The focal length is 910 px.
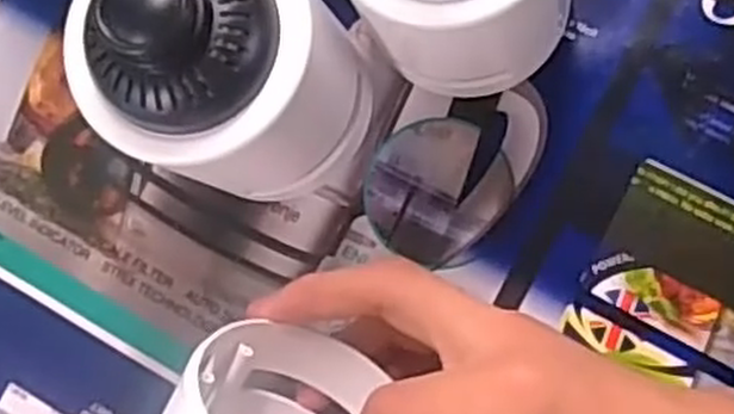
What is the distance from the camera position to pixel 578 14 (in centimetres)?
33.8

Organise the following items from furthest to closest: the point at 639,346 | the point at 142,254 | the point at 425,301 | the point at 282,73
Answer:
the point at 142,254, the point at 639,346, the point at 425,301, the point at 282,73

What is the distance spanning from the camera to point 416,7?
256 millimetres

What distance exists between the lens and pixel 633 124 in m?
0.333

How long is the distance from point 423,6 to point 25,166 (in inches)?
7.84

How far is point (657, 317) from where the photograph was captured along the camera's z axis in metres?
0.325

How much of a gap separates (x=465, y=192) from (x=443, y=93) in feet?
0.128

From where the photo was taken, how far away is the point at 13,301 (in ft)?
1.238

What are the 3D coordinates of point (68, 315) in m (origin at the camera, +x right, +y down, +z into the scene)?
(-0.116, 0.042, 0.371)

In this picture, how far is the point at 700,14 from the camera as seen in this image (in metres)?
0.330

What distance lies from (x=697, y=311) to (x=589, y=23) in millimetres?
114

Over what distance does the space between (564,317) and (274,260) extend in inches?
4.38

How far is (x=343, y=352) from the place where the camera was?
1.021 ft

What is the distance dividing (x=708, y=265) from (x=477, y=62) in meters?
0.112

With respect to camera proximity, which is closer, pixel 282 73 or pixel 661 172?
pixel 282 73

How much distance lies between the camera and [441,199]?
345 millimetres

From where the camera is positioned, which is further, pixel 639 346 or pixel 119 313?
pixel 119 313

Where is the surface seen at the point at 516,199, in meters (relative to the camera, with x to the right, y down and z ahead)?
(0.057, -0.003, 0.339)

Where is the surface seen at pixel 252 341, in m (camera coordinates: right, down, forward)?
(-0.036, 0.043, 0.301)

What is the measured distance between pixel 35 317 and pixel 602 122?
0.769 feet

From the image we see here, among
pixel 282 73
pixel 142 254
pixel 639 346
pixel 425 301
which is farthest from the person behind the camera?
pixel 142 254

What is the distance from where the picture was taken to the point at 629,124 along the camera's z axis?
1.092 feet

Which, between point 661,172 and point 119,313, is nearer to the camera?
point 661,172
